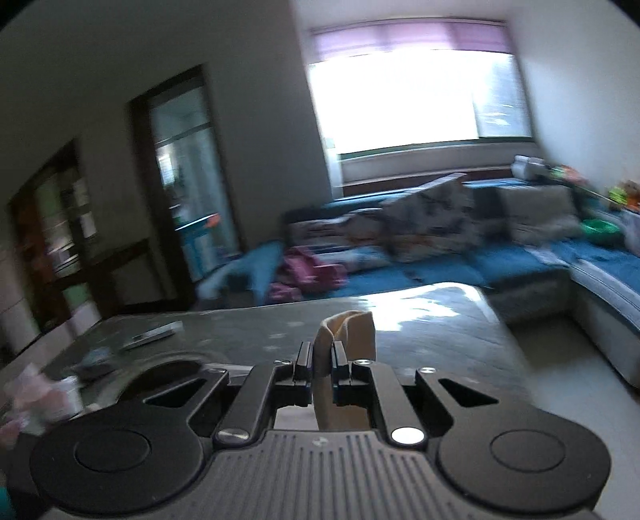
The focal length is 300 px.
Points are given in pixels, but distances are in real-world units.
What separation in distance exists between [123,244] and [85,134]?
4.279 ft

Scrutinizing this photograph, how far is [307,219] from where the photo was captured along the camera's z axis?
6.716 ft

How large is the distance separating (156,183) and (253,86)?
123.4 centimetres

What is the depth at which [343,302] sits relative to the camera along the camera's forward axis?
2.212 ft

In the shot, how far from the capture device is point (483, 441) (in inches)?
1.88

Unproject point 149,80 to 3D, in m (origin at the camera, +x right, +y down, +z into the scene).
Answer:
(-1.486, -1.708, 1.836)

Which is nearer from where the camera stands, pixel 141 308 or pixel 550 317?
pixel 550 317

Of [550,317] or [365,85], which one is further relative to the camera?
[365,85]

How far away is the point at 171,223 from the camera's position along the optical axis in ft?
8.254

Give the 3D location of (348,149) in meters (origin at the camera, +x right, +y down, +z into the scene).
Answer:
(0.263, -1.207, 2.640)

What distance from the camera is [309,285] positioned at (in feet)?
5.058

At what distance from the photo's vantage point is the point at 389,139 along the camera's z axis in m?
2.541

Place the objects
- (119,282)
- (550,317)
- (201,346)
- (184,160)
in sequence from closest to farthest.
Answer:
(201,346) < (550,317) < (119,282) < (184,160)

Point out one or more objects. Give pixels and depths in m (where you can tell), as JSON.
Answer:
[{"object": "sleeve cuff", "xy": [352, 332]}, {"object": "remote", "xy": [152, 334], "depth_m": 0.678}]

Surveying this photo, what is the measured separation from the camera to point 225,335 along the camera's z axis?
2.095 ft

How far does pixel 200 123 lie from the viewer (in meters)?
3.710

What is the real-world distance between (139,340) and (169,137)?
407.4 cm

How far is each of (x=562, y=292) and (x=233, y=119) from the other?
2457 mm
